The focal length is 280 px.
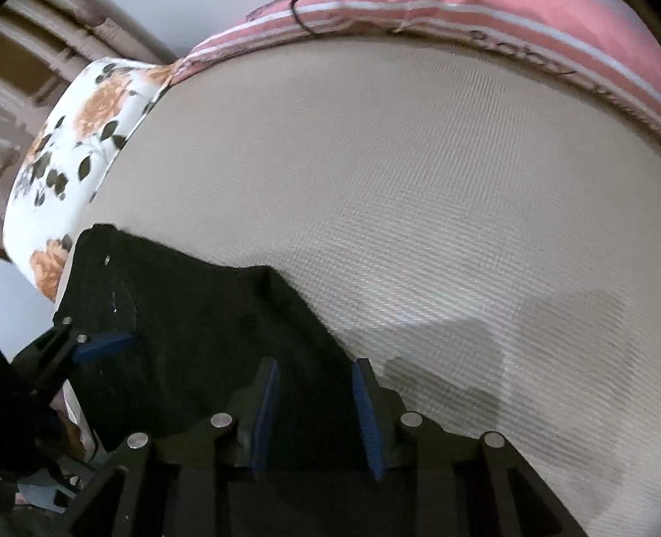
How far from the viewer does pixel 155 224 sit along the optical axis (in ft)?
0.860

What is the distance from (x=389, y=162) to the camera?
0.567 ft

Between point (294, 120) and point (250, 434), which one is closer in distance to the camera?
point (250, 434)

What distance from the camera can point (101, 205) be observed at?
0.384 meters

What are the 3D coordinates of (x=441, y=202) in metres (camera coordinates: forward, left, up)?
(0.151, -0.063, 0.038)

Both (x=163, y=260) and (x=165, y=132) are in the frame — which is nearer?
(x=163, y=260)

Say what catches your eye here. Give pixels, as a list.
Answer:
- floral pillow (85,133)

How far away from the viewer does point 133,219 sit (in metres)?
0.294

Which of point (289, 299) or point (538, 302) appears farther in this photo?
point (289, 299)

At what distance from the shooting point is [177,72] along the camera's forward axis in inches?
16.35

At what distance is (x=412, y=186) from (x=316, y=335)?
0.103 metres

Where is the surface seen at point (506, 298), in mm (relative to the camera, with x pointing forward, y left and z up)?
(123, -89, -13)

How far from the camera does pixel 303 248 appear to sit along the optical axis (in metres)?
0.175

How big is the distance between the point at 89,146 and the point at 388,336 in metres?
0.673

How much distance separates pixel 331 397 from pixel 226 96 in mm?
355

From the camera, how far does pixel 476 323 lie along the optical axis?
4.92 inches

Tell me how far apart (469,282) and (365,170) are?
0.095 m

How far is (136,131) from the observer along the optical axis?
1.428ft
